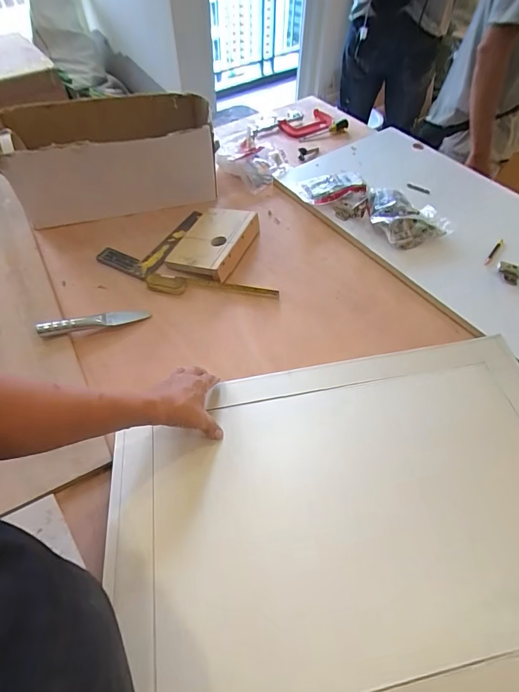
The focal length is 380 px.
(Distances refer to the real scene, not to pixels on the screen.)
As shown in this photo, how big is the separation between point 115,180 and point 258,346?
1.694ft

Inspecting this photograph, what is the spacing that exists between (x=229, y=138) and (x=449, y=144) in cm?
74.6

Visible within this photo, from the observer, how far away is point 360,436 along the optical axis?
0.63 meters

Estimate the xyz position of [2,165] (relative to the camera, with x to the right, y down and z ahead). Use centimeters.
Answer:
(-53.3, -37.5, 79.7)

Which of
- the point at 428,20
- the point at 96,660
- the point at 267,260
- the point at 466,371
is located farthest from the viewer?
the point at 428,20

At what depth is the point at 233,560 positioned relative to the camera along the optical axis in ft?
1.71

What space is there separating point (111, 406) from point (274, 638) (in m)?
0.34

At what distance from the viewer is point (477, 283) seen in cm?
83.1

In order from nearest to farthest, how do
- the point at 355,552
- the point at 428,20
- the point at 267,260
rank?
the point at 355,552, the point at 267,260, the point at 428,20

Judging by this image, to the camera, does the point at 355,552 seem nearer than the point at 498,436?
Yes

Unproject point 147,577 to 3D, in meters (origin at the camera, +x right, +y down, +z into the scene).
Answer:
(-0.145, 0.299, 0.497)

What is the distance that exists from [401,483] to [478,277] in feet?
1.64

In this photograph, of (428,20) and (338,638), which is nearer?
(338,638)

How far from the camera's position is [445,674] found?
0.43 metres

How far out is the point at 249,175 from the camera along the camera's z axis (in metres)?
1.05

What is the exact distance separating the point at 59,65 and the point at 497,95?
6.821ft

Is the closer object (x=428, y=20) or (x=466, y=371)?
(x=466, y=371)

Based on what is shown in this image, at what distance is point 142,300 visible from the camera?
31.06 inches

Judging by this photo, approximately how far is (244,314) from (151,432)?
0.951 feet

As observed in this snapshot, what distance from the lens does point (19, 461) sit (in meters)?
0.57

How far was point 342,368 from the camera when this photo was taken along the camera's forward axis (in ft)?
2.27

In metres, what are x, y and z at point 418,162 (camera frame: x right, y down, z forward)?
(0.456, -0.527, 1.101)

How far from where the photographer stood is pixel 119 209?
0.93 m
